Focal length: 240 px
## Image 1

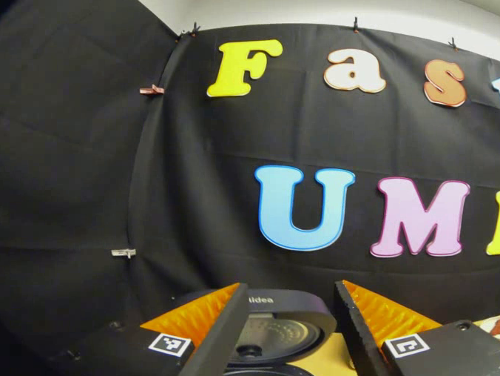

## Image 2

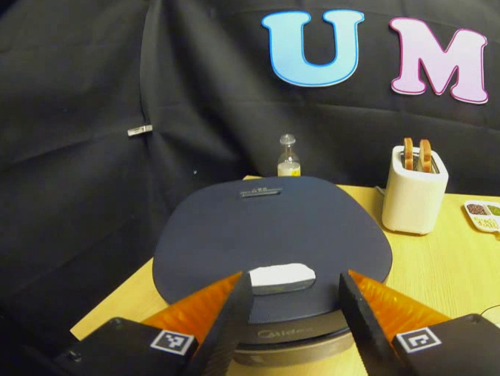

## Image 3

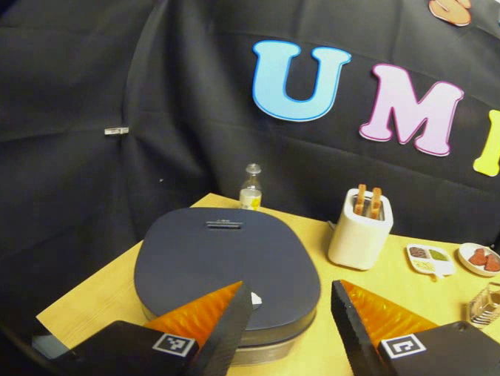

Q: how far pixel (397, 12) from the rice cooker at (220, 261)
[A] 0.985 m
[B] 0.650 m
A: A
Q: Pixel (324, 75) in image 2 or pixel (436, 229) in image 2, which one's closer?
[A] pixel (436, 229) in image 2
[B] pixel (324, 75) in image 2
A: A
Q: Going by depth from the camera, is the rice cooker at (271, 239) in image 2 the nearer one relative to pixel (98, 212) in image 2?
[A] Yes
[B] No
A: A
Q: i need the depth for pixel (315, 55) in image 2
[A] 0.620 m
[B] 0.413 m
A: A
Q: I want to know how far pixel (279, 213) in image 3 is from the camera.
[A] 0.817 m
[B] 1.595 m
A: A
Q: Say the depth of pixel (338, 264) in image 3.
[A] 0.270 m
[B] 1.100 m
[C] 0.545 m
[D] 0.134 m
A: C
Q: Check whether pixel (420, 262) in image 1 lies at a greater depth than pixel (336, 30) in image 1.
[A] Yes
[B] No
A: B
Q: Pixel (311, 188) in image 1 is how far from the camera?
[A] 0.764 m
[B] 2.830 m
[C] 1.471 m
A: A
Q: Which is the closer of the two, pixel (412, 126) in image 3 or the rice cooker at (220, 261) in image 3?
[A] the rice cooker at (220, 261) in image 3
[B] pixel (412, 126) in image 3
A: A
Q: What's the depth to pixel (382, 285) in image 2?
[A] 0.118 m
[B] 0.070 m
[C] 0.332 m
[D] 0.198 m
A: A
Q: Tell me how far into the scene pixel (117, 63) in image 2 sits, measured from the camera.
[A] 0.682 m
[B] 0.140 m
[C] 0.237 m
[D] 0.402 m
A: A
